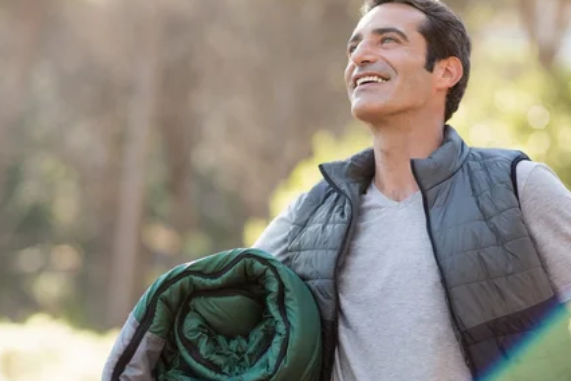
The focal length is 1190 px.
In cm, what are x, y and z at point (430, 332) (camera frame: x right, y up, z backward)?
(28, -27, -226)

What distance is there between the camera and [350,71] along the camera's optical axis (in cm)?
258

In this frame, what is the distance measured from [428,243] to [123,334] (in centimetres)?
62

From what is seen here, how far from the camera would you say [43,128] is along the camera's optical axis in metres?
28.5

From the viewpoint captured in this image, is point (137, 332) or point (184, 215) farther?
point (184, 215)

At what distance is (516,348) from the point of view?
7.07 feet

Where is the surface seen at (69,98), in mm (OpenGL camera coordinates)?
(-4778, 2027, -26597)

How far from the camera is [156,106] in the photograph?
81.3ft

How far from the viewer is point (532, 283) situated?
7.11 ft

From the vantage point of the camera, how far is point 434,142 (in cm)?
257

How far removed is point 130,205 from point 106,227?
5321 millimetres

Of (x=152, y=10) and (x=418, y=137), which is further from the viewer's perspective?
(x=152, y=10)

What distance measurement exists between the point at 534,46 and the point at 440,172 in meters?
16.3

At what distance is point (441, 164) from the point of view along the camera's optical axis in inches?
93.4

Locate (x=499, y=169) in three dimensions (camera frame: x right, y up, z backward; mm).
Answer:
(415, 40, -2303)

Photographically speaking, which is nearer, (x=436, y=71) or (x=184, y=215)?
(x=436, y=71)

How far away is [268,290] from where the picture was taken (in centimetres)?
234

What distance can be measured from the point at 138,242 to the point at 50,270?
9831 millimetres

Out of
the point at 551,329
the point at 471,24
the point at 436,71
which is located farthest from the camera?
the point at 471,24

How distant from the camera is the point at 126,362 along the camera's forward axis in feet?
7.66

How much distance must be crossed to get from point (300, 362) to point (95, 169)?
25170 millimetres

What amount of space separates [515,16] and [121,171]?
920cm

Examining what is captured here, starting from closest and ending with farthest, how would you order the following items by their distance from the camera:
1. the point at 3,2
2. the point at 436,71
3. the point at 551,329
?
1. the point at 551,329
2. the point at 436,71
3. the point at 3,2
